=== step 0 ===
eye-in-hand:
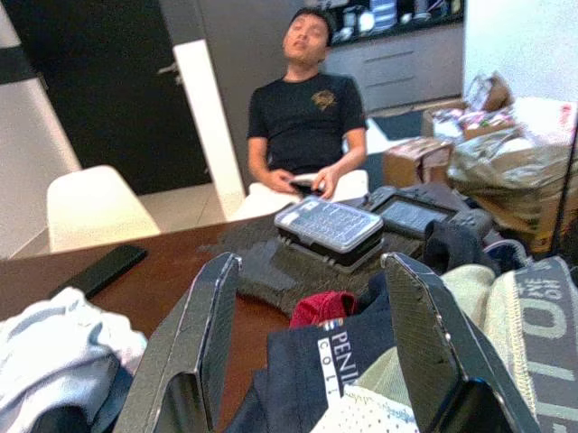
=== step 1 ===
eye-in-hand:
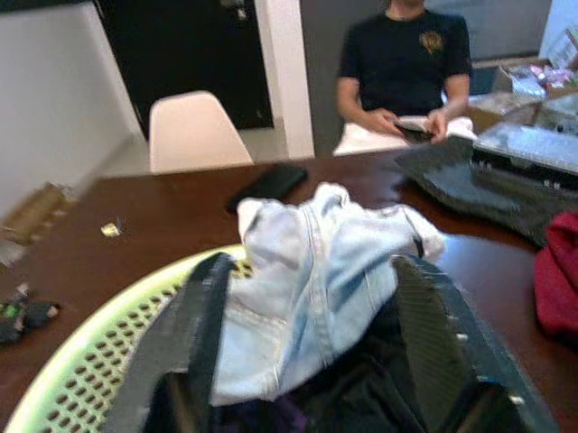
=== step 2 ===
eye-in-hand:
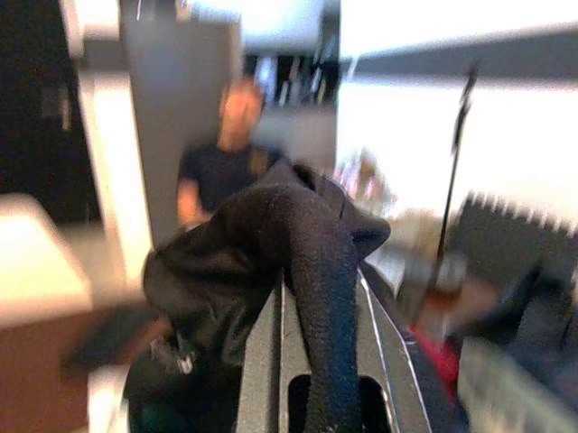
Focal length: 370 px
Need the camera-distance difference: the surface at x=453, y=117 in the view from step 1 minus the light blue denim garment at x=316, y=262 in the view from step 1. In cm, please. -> 84.5 cm.
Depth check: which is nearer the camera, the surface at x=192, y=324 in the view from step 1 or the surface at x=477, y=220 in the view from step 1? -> The surface at x=192, y=324 in the view from step 1.
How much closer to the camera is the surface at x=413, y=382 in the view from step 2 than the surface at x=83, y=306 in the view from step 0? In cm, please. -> 35.1 cm.
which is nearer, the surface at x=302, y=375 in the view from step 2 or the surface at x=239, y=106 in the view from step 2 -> The surface at x=302, y=375 in the view from step 2.
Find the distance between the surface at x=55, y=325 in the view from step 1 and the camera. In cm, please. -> 43.0 cm.
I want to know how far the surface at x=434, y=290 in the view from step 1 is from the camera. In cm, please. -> 8.5 cm.
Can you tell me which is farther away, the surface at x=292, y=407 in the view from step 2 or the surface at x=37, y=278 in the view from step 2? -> The surface at x=37, y=278 in the view from step 2.
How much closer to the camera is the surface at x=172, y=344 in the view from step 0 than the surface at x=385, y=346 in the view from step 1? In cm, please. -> 20.5 cm.
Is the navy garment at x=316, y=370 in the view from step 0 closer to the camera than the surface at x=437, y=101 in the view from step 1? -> Yes.
